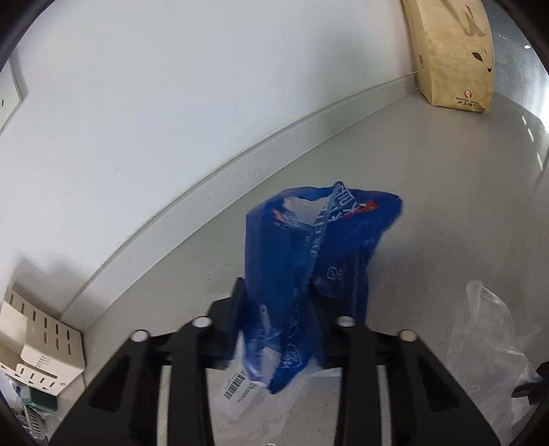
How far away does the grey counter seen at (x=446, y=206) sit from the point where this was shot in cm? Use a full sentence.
Relative to the camera, the grey counter seen at (x=446, y=206) sits at a depth of 19cm.
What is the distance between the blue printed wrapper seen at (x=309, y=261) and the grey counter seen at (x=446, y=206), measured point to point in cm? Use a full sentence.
The distance of the blue printed wrapper seen at (x=309, y=261) from the grey counter seen at (x=446, y=206) is about 21cm.
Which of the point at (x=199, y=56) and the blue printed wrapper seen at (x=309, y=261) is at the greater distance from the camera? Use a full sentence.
Between the point at (x=199, y=56) and the blue printed wrapper seen at (x=309, y=261), the more distant from the lens is the point at (x=199, y=56).
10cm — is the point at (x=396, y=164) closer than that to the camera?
nope
